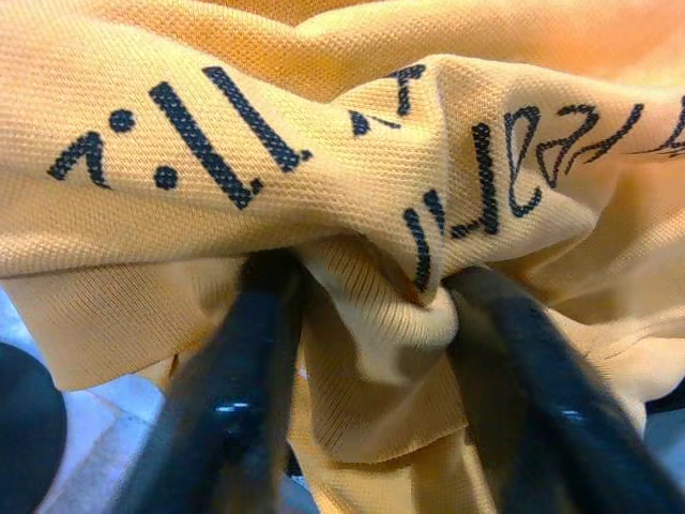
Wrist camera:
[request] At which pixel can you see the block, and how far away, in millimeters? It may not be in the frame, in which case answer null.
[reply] null
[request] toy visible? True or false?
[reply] False
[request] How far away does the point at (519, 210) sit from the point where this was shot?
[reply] 82 mm
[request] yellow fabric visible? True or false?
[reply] True
